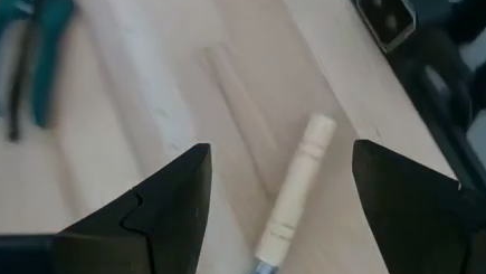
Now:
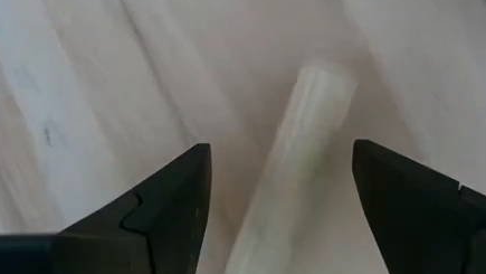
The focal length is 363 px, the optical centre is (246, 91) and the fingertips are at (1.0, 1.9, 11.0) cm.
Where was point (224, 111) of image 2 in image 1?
[269, 137]
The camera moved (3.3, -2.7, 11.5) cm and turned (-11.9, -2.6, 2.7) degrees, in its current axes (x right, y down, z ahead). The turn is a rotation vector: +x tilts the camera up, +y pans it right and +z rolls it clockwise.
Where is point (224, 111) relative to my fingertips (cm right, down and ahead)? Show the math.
Match in image 1: (269, 137)
Lens distortion: small
Without the rotation = (269, 137) rotated by (11.9, 2.6, -2.7) degrees = (286, 60)
Disparity in x = 286 - 224 = 62 px
Pixels from centre = 286 - 246 = 40 px
Depth = (focal length × move right - pixels from centre × move ahead) / disparity = (363 × 3.3 - 40 × 11.5) / 62 = (1197.9 - 460) / 62 = 737.9 / 62 = 11.9 cm
Right of the camera = (x - centre x) × depth / focal length = (224 - 246) × 11.9 / 363 = -0.7 cm
Down from the camera = (y - centre y) × depth / focal length = (111 - 91) × 11.9 / 363 = 0.7 cm
Offset = (right, down, depth) - fingertips = (-0.7, 0.7, 11.9) - (1.0, 1.9, 11.0) = (-1.7, -1.2, 0.9) cm
If I closed now, would that point be between the fingertips? maybe
